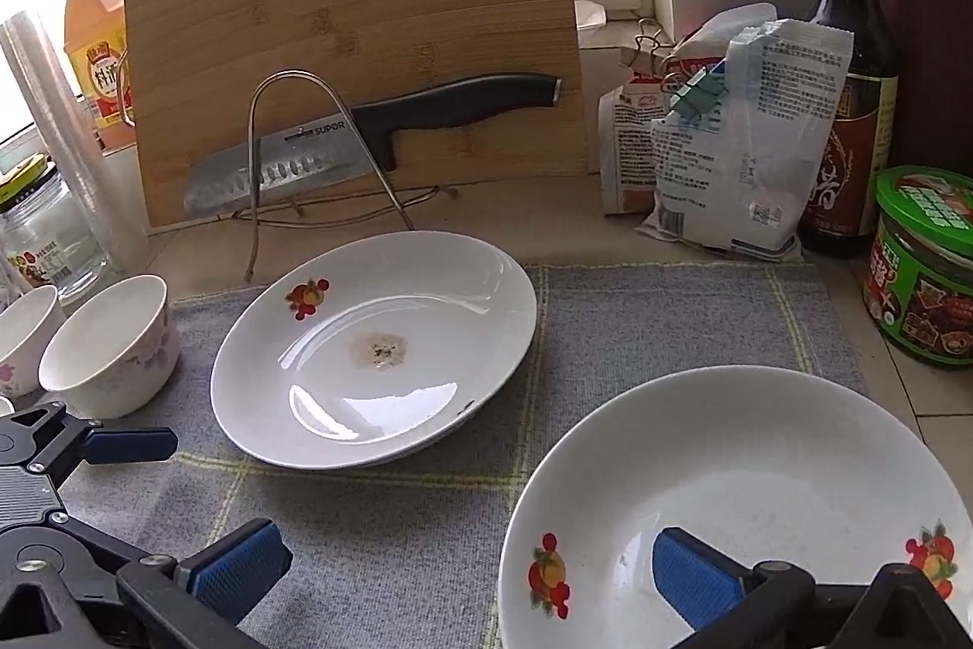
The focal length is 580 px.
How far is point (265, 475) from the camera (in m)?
0.285
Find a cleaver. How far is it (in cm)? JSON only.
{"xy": [314, 154], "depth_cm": 35.3}
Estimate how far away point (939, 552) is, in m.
0.155
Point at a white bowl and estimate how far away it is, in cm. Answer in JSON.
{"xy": [90, 350], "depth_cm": 35.8}
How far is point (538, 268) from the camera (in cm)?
35.6
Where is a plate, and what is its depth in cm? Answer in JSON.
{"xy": [382, 343], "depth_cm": 33.0}
